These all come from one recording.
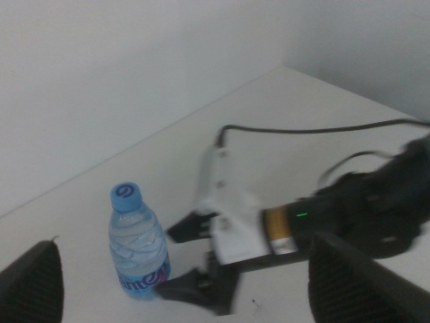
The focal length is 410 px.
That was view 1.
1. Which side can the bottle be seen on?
Left
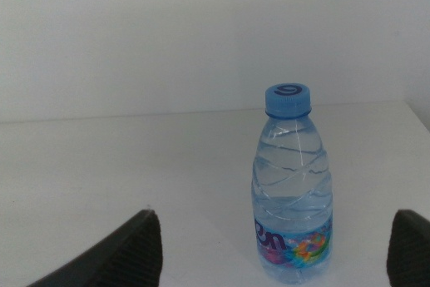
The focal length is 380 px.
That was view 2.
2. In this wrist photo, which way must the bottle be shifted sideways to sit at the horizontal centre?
Left
